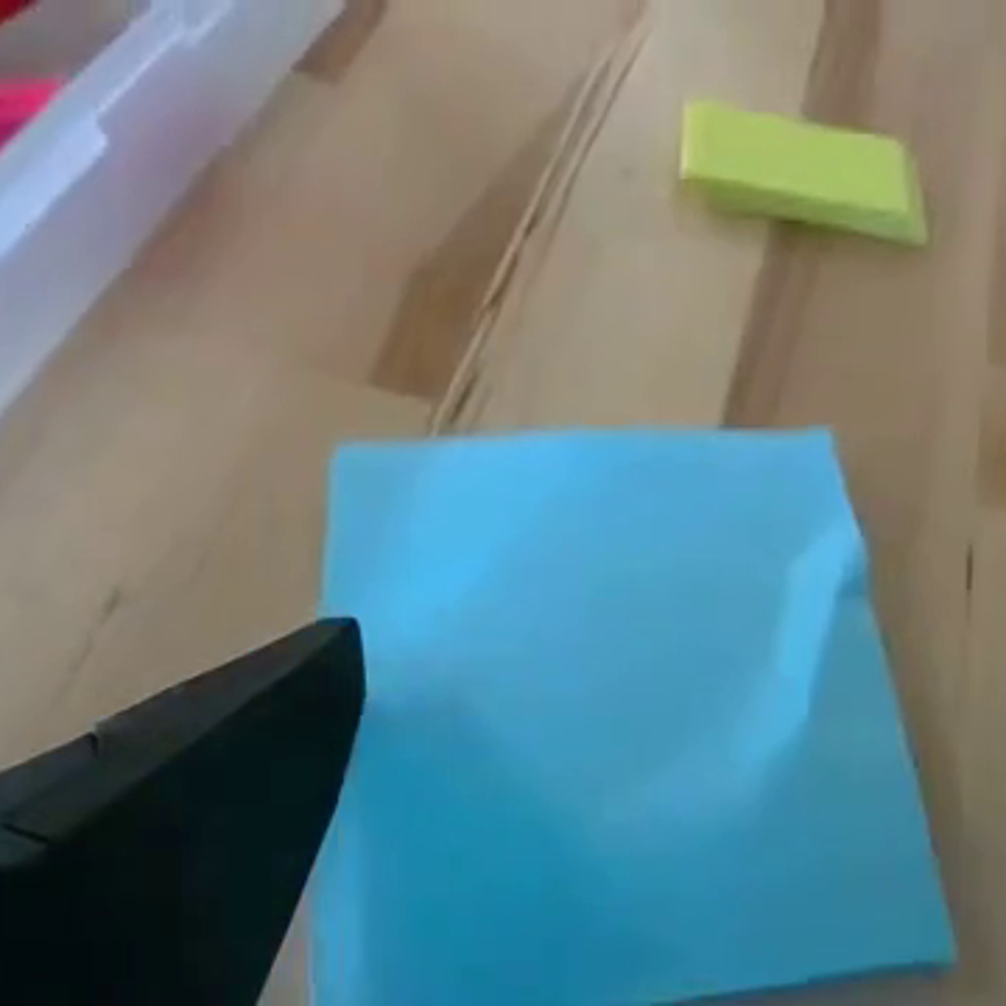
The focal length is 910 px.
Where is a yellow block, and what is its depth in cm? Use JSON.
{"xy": [803, 169], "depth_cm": 17.5}
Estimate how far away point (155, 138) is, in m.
0.134
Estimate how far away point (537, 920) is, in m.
0.108
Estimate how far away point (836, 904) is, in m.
0.113
